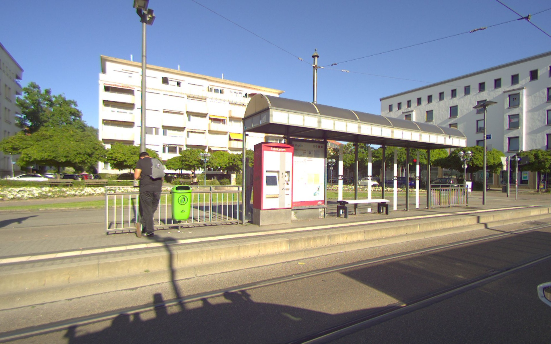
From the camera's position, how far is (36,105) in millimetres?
57501

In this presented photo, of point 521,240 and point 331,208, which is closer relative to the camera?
point 521,240

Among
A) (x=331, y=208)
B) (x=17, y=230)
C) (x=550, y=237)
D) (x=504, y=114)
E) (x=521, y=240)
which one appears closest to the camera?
(x=17, y=230)

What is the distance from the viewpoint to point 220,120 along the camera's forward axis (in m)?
53.2

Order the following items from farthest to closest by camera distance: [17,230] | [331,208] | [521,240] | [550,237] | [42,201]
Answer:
[42,201], [331,208], [550,237], [521,240], [17,230]

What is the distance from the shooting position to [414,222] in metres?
7.27

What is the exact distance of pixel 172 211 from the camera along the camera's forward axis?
5918 mm

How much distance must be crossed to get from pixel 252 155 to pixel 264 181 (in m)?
0.70

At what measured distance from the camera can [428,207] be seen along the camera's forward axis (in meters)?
10.5

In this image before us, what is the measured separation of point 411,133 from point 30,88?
77766 mm

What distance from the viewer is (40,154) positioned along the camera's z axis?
2591 cm

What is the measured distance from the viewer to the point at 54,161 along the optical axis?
27.8 m

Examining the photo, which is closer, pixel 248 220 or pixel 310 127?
pixel 310 127

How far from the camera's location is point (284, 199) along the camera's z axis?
276 inches

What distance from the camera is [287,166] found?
709 centimetres

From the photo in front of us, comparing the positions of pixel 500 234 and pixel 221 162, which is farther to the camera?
pixel 221 162

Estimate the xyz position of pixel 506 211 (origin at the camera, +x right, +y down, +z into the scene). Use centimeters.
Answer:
(815, 130, 1004)

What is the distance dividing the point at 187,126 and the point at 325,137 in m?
45.0

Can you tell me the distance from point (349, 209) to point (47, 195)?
14933 millimetres

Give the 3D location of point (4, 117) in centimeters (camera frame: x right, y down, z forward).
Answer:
(-4003, -790, 4143)

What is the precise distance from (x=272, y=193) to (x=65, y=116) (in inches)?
2789

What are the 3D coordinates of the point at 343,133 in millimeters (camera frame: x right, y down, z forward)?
(1774, -1051, 7556)

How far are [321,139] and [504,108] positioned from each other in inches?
1871
